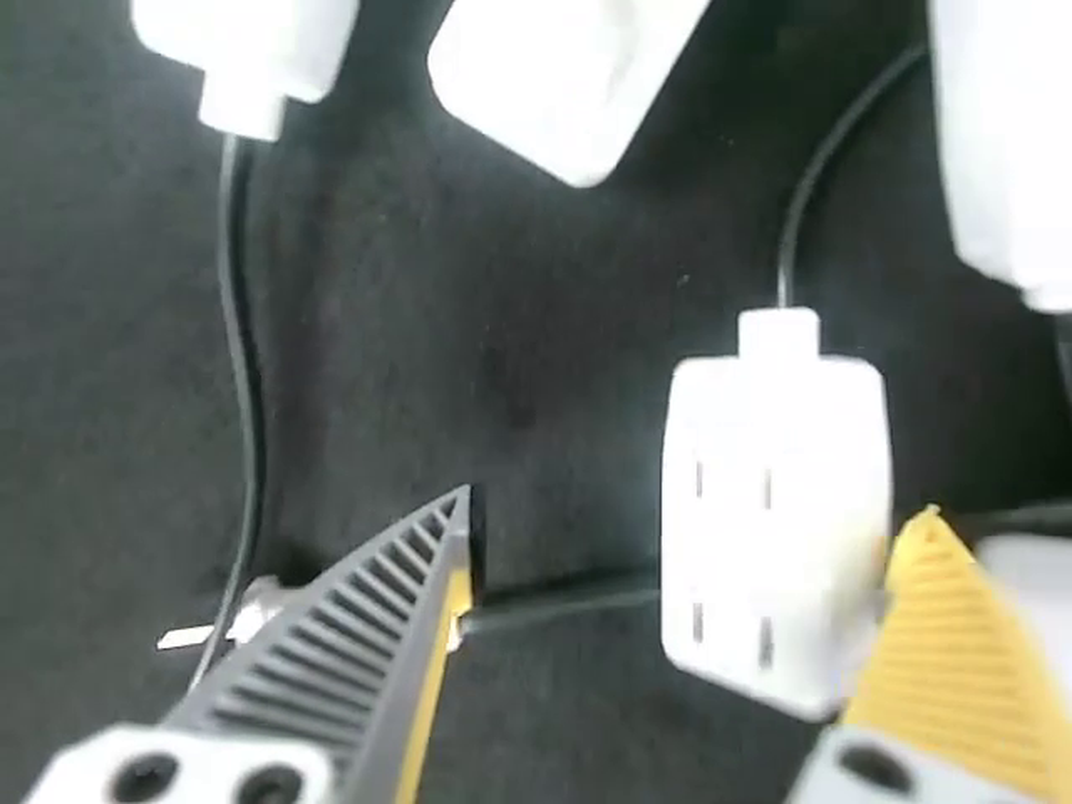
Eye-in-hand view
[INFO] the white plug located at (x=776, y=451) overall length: 0.059 metres
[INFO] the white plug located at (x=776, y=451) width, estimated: 0.033 metres
